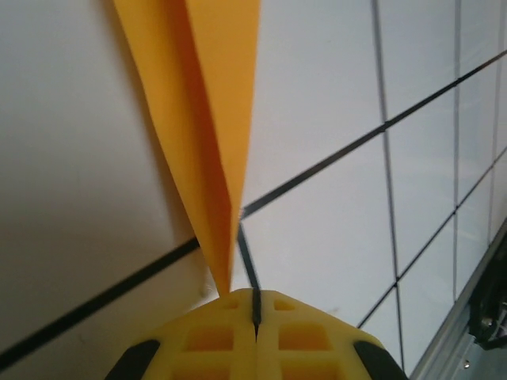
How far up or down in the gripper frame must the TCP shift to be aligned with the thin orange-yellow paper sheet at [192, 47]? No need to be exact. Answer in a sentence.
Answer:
In the tool frame, the up-or-down offset from the tool line to the thin orange-yellow paper sheet is 0.07 metres up.
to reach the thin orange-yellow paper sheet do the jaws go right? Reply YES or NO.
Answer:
NO
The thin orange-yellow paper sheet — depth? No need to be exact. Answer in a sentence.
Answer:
The thin orange-yellow paper sheet has a depth from the camera of 0.08 metres.
